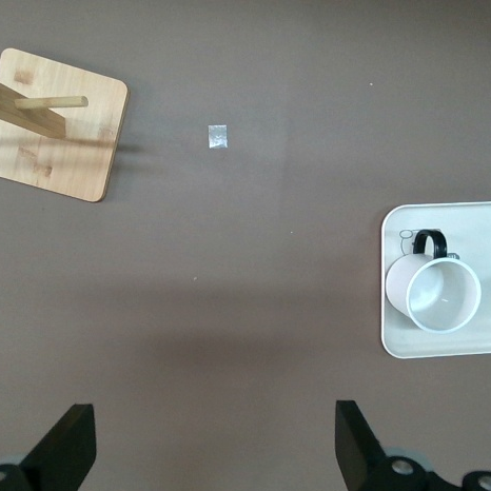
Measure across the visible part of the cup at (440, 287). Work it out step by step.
True size ≈ 11.2 cm
Edges: (402, 257), (474, 315)
Size in pixels = √((474 - 402)² + (315 - 257)²) = 92 px
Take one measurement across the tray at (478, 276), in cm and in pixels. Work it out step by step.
True size ≈ 21.8 cm
Edges: (476, 203), (482, 352)
Size in pixels = √((482 - 476)² + (352 - 203)²) = 149 px
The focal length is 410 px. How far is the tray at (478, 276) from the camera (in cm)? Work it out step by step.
Depth = focal length · true size / size in pixels = 410 · 21.8 / 149 = 60.0 cm
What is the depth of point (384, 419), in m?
0.60
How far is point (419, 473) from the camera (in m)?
0.10
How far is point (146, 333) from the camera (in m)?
0.57
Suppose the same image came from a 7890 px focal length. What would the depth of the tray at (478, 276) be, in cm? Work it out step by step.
Depth = focal length · true size / size in pixels = 7890 · 21.8 / 149 = 1154.4 cm
